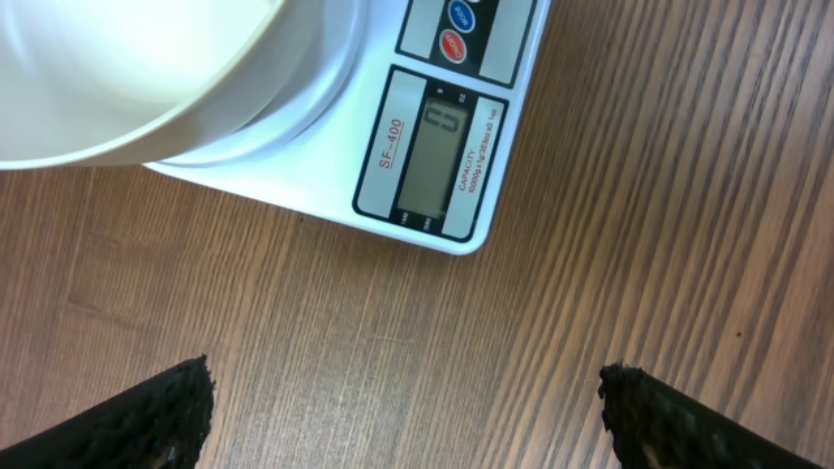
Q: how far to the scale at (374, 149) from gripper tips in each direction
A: Left 0.7in, up 1.0in, forward 4.4in.
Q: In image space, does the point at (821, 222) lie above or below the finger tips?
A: Above.
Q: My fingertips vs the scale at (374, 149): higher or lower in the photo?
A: Lower.
